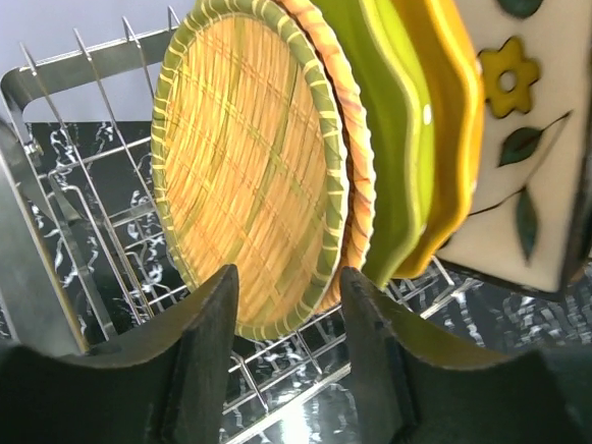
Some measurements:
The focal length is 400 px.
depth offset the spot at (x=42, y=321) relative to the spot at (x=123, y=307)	-39 centimetres.
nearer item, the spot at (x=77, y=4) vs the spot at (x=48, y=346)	The spot at (x=48, y=346).
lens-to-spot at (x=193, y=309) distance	10 centimetres.
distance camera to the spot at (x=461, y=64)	14 centimetres.
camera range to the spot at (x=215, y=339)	10 centimetres.
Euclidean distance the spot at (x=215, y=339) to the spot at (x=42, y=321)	9 centimetres.
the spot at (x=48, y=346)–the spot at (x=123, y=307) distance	43 centimetres.
